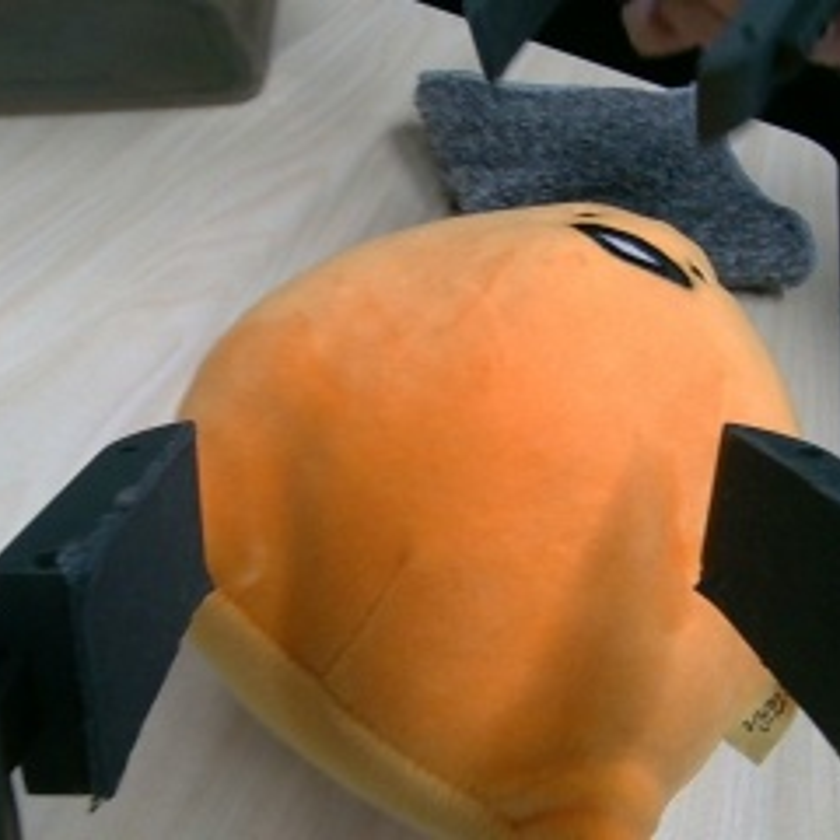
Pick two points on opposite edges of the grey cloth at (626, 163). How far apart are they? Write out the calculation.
Actual size ≈ 17.7 cm
Opposite edges: (419, 105), (793, 211)
Size in the image = √((793 - 419)² + (211 - 105)²) = 389 px
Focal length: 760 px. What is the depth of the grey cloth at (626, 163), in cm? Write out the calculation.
Depth = focal length × actual size / size in the image = 760 × 17.7 / 389 = 34.6 cm
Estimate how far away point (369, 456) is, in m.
0.118
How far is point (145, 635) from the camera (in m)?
0.078
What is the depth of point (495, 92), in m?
0.371
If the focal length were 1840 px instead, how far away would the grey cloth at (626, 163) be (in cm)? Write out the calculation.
Depth = focal length × actual size / size in the image = 1840 × 17.7 / 389 = 83.7 cm
